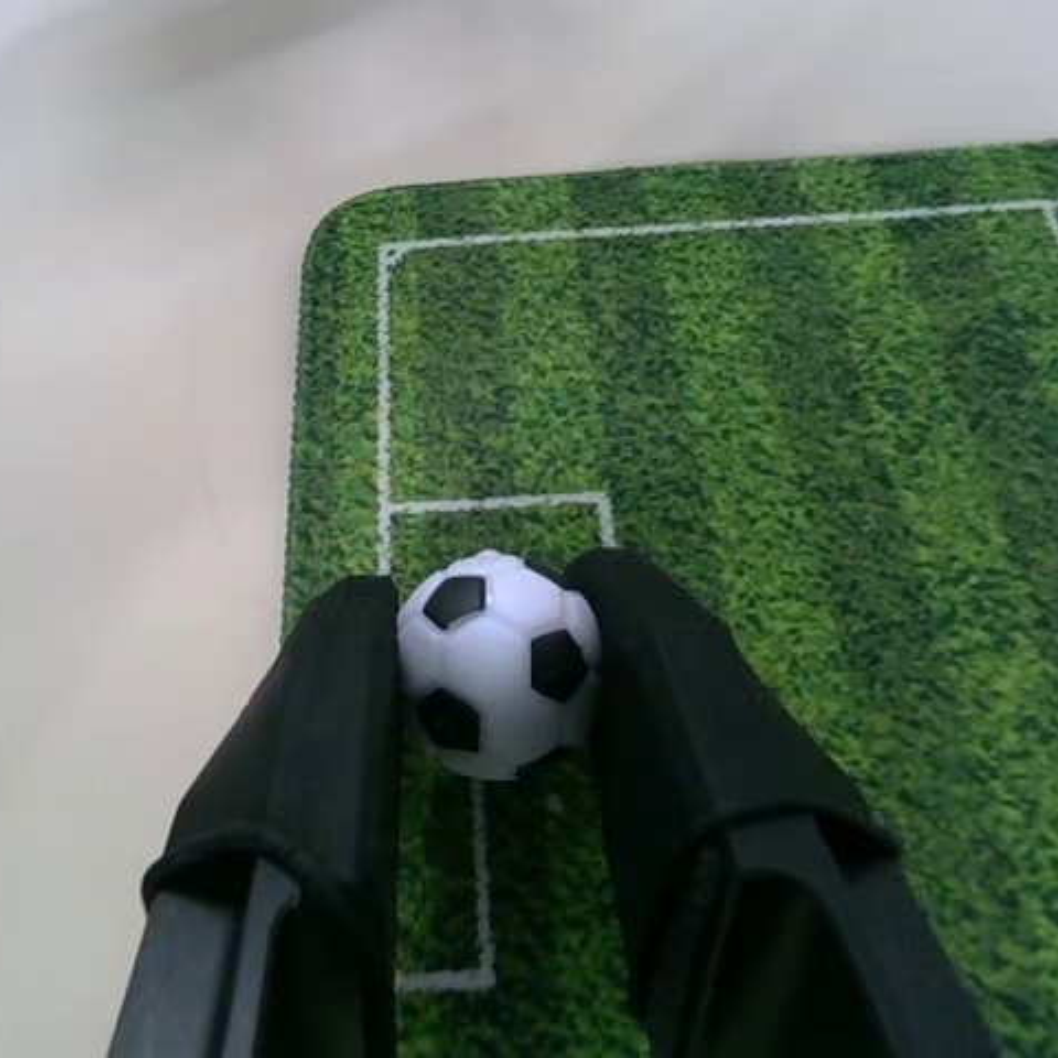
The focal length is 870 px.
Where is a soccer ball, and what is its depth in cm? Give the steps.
Pixel: (499, 664)
Edge pixels: (468, 558), (536, 761)
Span in the image = sqrt((536 - 468)^2 + (761 - 558)^2) = 214 px
Actual span: about 2.1 cm
Depth = focal length * actual span / span in the image = 870 * 2.1 / 214 = 8.5 cm
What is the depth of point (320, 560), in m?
0.118
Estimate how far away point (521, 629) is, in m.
0.080
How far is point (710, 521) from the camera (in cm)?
11.6
